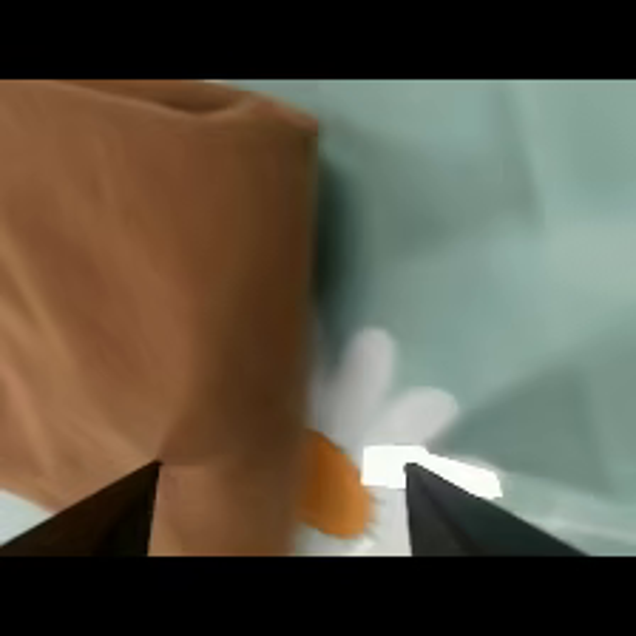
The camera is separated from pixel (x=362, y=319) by 16 cm.
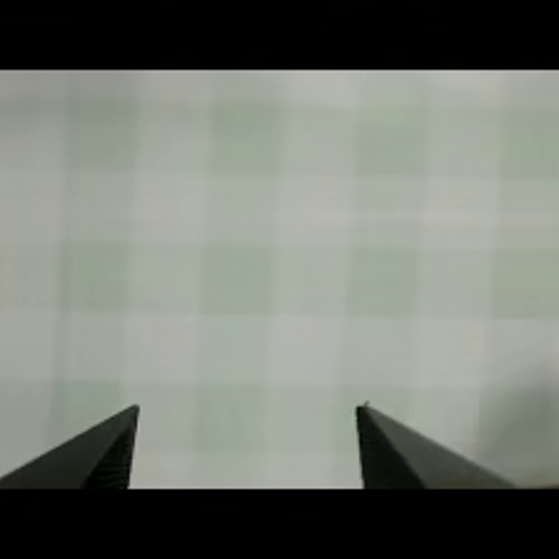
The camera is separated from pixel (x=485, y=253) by 33 cm.
